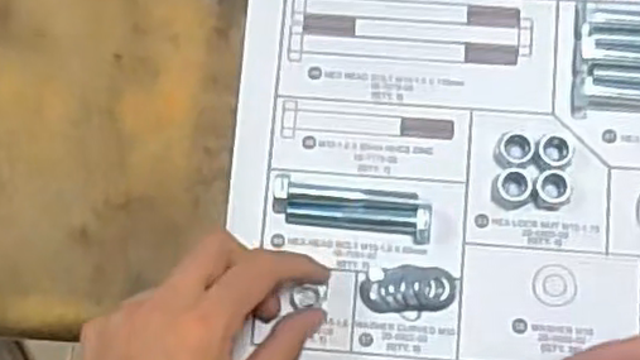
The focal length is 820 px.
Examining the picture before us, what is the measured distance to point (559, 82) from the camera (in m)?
0.419

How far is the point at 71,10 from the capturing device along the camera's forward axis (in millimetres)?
460

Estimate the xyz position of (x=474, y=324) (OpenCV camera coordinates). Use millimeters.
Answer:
(76, 71, 399)

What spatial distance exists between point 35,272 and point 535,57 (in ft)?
0.921

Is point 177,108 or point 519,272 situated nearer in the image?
point 519,272

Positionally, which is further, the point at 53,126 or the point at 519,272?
the point at 53,126

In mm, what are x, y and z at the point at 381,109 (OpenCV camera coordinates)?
(32, -36, 425)

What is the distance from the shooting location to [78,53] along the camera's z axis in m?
0.453

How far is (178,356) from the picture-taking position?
34.0 cm

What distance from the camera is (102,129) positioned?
443 mm

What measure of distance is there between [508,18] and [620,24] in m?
0.057

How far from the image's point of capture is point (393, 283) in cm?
40.5

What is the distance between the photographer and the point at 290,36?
0.435 m

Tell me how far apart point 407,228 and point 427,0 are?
122 millimetres

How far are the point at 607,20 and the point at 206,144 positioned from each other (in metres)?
0.217

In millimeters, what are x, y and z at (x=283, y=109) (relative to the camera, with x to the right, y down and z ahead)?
(-19, -36, 428)

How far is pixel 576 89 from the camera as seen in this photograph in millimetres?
414

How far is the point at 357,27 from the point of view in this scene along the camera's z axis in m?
0.434

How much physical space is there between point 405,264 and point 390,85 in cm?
9.3

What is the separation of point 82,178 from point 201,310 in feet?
0.414
